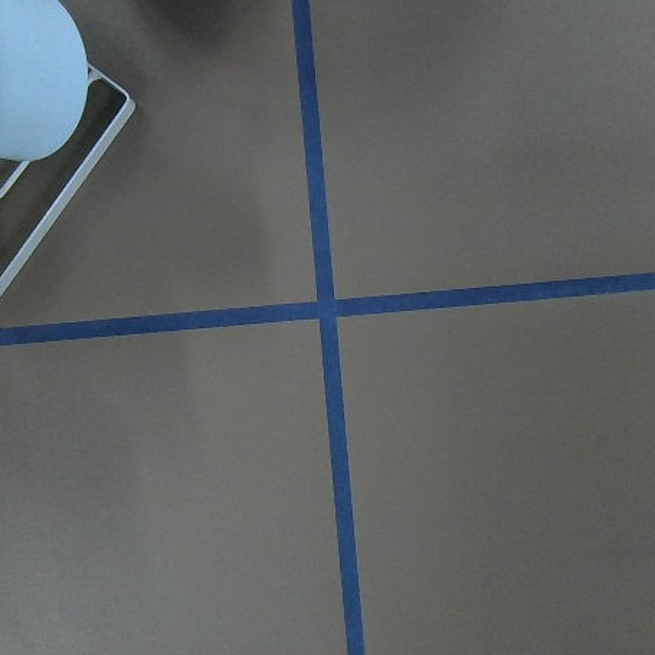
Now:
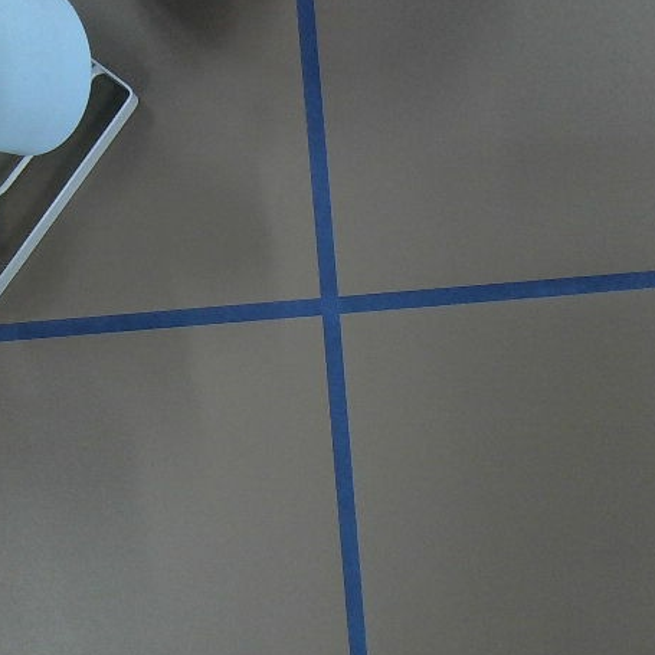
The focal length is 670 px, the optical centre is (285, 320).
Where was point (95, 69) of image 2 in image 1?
[92, 75]
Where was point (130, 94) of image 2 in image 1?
[127, 98]
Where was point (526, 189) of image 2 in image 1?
[522, 191]
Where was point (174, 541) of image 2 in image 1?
[173, 544]
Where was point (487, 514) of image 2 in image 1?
[484, 516]
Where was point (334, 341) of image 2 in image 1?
[331, 344]
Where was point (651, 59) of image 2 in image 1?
[646, 62]
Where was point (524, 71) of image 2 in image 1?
[520, 74]
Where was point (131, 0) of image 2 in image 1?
[128, 5]
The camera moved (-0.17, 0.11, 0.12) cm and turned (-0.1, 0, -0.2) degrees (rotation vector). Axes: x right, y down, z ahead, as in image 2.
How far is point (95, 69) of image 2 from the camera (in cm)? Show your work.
Same point in image 1: (92, 75)
Lens distortion: small
Without the rotation = (92, 75) rotated by (0.1, 0, 0.2) degrees = (93, 73)
Parallax in y = 73 - 69 = 4 px, too small to triangulate
Depth ≈ 36.9 cm
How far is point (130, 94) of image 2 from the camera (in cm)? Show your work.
Same point in image 1: (127, 98)
Lens distortion: small
Without the rotation = (127, 98) rotated by (0.1, 0, 0.2) degrees = (128, 96)
Parallax in x = 128 - 130 = -2 px, too small to triangulate
Depth ≈ 37.2 cm
